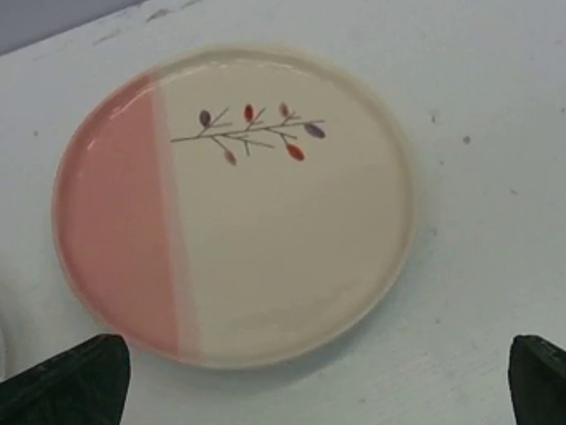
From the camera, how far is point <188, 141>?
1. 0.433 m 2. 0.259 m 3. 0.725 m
1.
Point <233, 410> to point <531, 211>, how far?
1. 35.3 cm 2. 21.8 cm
2.
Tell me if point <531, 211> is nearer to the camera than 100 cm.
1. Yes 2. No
1.
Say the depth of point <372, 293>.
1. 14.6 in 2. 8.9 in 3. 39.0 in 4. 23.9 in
1.
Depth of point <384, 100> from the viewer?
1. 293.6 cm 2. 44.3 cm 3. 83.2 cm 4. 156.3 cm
2.
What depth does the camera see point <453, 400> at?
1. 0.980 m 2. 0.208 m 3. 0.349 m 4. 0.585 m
3.
